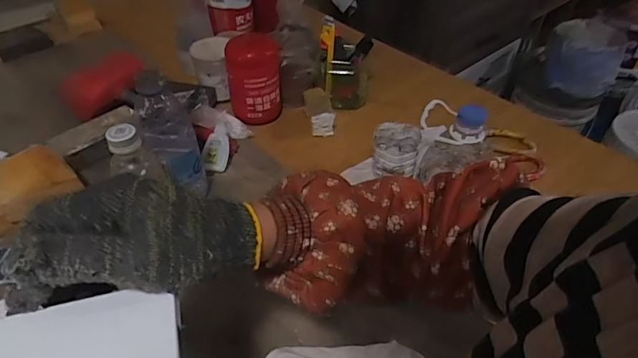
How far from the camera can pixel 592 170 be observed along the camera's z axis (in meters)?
0.764

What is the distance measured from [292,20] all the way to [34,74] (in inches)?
21.20

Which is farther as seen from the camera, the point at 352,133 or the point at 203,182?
the point at 352,133

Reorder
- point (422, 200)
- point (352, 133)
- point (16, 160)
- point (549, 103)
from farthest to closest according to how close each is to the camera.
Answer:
point (549, 103)
point (352, 133)
point (16, 160)
point (422, 200)

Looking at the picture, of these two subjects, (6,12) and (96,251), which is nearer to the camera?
(96,251)

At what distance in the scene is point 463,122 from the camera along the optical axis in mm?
528

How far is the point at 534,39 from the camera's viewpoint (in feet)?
8.218

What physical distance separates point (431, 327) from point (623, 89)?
2.047 m

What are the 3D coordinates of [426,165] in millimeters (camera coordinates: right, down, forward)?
(149, -18, 620)

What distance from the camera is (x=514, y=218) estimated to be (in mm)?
290

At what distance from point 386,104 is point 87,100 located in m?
0.520

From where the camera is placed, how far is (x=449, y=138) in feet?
1.814

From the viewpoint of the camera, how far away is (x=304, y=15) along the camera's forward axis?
37.17 inches

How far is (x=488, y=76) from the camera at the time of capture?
1.964 m

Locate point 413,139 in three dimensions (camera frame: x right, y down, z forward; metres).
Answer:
(0.143, -0.060, 0.668)

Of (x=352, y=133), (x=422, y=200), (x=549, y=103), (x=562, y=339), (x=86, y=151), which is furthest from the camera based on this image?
(x=549, y=103)

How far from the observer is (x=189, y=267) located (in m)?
0.243

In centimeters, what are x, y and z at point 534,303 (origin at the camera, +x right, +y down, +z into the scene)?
(12.0, 7.0, 24.7)

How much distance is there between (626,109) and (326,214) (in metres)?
2.000

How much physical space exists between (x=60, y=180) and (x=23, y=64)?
0.475m

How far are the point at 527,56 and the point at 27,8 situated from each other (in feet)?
6.606

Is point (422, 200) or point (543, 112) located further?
point (543, 112)

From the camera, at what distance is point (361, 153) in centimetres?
77.0
